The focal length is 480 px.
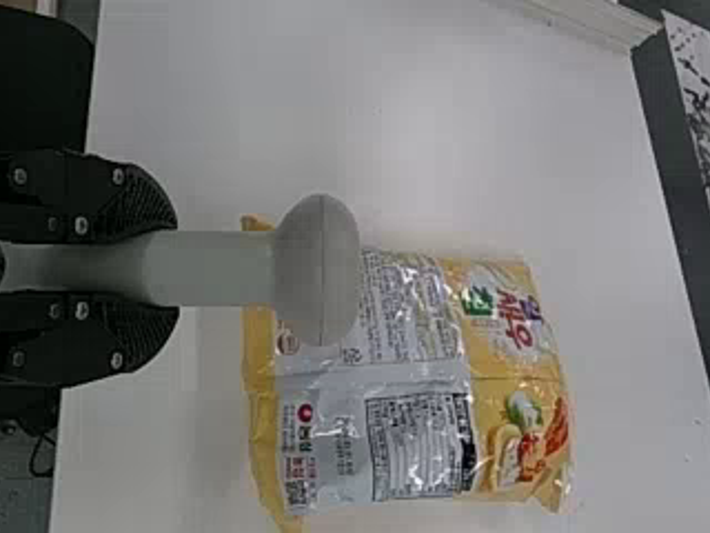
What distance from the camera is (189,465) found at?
0.272m

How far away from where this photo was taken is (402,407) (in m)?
0.275

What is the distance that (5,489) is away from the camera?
0.806m

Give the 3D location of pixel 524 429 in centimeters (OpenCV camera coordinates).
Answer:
(10.1, 9.8, 29.5)

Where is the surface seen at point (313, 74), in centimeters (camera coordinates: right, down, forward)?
(-3.4, -15.6, 38.8)

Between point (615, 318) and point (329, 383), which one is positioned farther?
point (615, 318)

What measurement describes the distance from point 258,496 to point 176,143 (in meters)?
0.233

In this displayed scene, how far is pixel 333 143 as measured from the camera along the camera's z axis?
1.243 feet

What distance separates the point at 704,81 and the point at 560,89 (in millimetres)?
2469

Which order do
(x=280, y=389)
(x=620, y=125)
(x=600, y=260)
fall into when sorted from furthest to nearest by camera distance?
(x=620, y=125), (x=600, y=260), (x=280, y=389)

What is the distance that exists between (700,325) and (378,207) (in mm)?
1978

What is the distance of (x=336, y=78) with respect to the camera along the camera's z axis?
1.303 feet

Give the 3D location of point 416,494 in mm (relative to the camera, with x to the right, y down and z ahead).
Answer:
(32, 121, 258)

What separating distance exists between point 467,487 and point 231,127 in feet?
0.915

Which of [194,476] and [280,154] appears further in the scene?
[280,154]

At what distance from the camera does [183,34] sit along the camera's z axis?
0.342 meters

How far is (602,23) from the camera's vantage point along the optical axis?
56.9cm

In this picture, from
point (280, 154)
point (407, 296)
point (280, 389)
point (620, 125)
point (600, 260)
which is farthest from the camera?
point (620, 125)

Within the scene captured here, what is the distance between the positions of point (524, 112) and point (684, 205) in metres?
1.933

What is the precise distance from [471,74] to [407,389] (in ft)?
1.097

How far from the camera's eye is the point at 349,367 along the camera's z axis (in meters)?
0.270

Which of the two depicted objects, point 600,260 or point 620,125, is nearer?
point 600,260

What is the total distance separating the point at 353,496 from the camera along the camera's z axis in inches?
9.56
